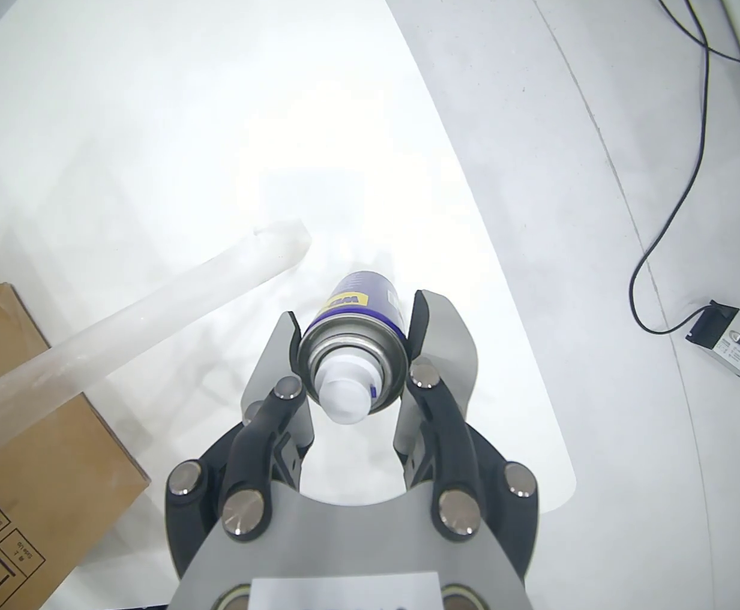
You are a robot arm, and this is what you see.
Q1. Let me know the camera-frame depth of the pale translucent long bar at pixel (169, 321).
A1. 9.2 inches.

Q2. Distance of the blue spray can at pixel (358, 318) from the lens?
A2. 3.9 inches.

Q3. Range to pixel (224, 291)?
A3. 8.8 inches.

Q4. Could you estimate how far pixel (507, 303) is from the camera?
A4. 8.5 inches.

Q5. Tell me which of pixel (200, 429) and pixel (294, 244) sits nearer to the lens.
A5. Pixel (294, 244).

